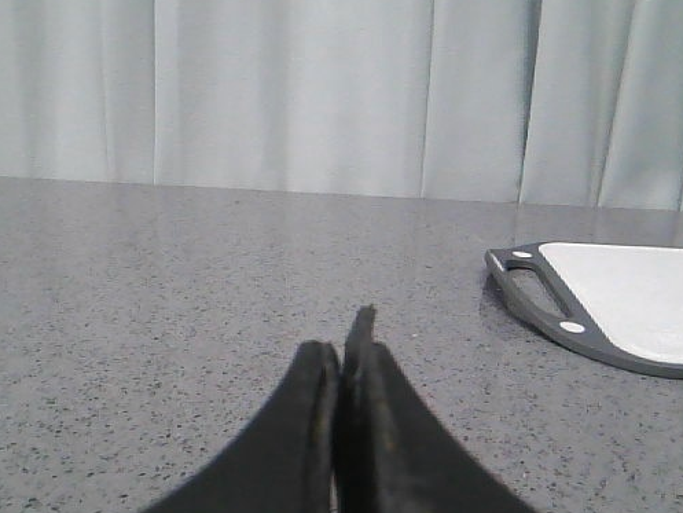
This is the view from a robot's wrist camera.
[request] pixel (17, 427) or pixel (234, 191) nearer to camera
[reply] Pixel (17, 427)
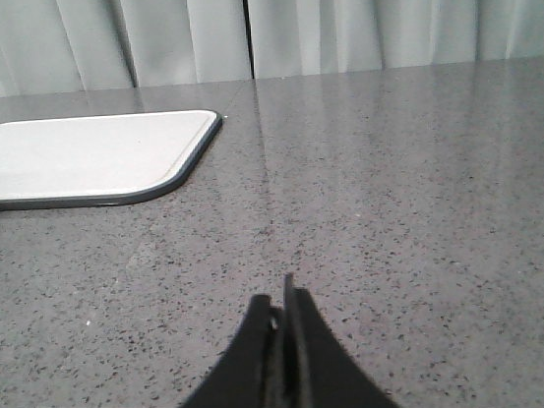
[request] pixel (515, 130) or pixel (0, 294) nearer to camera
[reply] Pixel (0, 294)
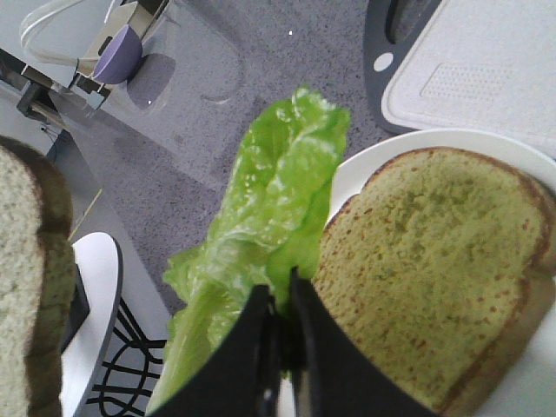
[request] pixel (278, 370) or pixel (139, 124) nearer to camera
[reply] Pixel (278, 370)
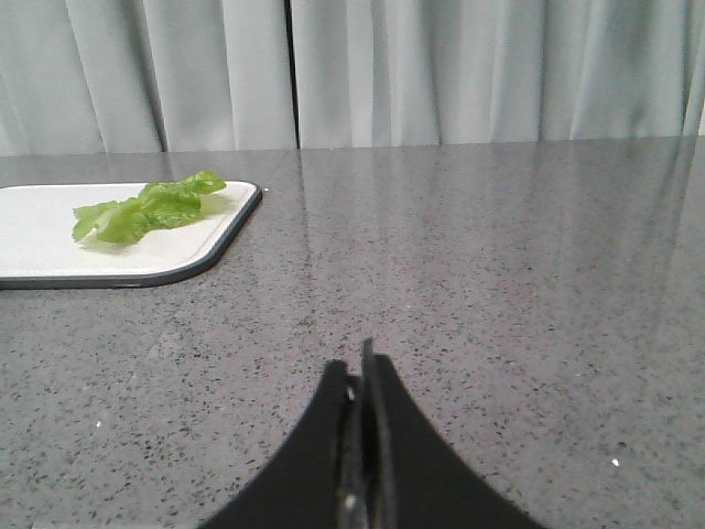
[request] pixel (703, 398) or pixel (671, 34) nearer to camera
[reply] Pixel (703, 398)
